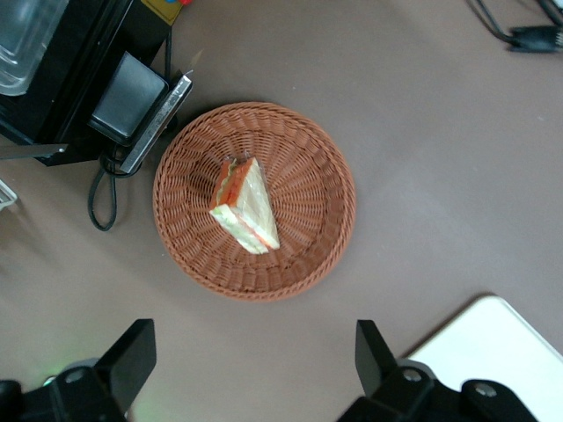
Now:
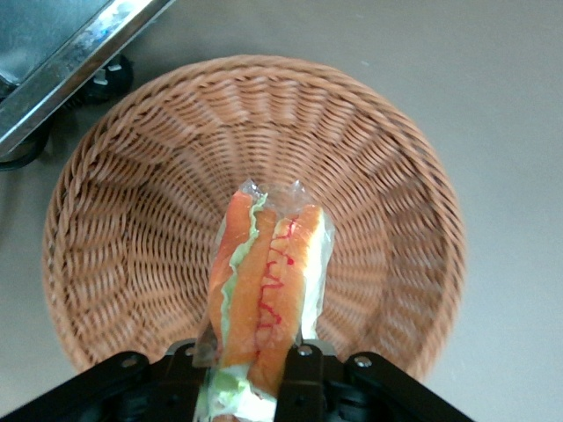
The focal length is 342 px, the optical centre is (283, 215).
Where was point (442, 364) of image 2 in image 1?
[370, 248]
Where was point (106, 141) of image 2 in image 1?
[172, 156]
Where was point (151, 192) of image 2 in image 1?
[196, 176]
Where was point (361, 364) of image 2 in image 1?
on the gripper
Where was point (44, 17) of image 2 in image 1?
[137, 106]
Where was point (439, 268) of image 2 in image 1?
[342, 192]
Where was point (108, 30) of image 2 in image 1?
[166, 110]
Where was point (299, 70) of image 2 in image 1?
[253, 106]
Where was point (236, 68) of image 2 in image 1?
[223, 111]
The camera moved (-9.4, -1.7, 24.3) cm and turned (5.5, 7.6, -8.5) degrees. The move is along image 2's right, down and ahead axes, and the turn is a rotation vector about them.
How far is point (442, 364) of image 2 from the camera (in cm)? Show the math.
Match in image 1: (370, 248)
Lens distortion: small
With the camera's turn undone = (370, 248) rotated by (-5.5, -7.6, 8.5) degrees = (316, 289)
Parallax in x = 316 - 442 = -126 px
Pixels from centre = 316 - 283 = 33 px
Depth = (focal length × move right - pixels from centre × move ahead) / parallax = (342 × (-9.4) - 33 × 24.3) / (-126) = (-3214.8 - 801.9) / (-126) = -4016.7 / (-126) = 31.9 cm
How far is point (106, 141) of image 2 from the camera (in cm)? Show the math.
Match in image 1: (172, 156)
Lens distortion: small
With the camera's turn undone = (172, 156) rotated by (-5.5, -7.6, 8.5) degrees = (130, 167)
Parallax in y = 167 - 141 = 26 px
Pixels from centre = 167 - 215 = -48 px
Depth = (focal length × move down - pixels from centre × move ahead) / parallax = (342 × (-1.7) - (-48) × 24.3) / 26 = (-581.4 - (-1166.4)) / 26 = 585 / 26 = 22.5 cm
